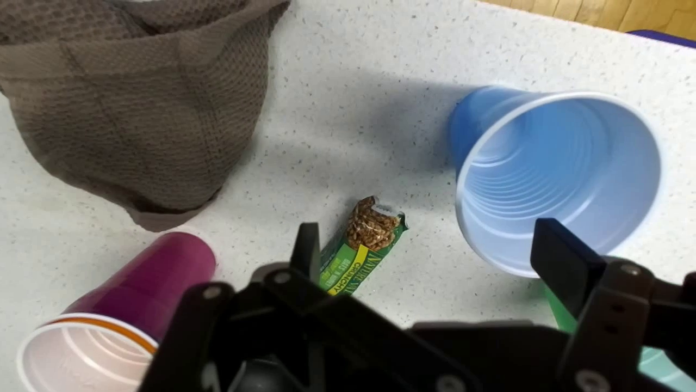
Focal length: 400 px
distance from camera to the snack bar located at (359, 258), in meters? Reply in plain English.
Estimated at 0.319m.
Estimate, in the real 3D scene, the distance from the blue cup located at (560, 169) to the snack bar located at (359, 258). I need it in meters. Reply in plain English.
Straight line: 0.158m.
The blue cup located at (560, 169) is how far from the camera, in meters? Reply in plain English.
Looks like 0.237m.
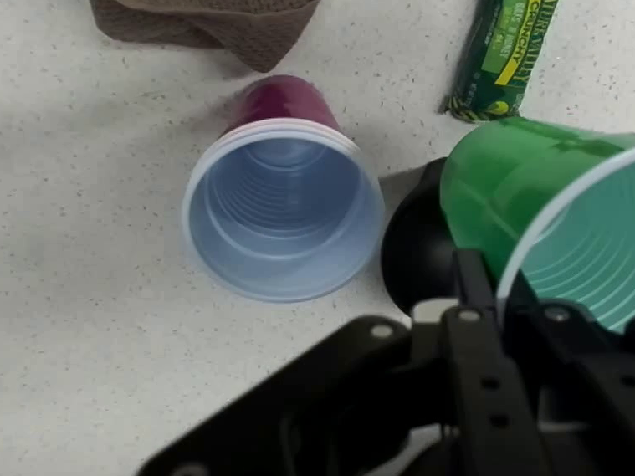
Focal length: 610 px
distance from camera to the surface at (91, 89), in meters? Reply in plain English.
Estimated at 0.385m.
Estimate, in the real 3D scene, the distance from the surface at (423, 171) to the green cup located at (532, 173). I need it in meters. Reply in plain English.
Straight line: 0.258m.
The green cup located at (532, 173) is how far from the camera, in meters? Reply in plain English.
Looks like 0.167m.
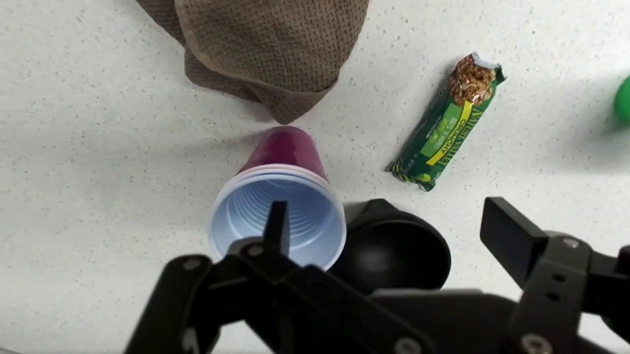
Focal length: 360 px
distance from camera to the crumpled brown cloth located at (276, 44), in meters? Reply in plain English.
Estimated at 0.263m.
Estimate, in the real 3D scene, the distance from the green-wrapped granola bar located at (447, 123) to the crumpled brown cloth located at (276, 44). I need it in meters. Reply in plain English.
Straight line: 0.165m.
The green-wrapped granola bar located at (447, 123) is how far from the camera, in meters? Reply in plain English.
Looks like 0.323m.
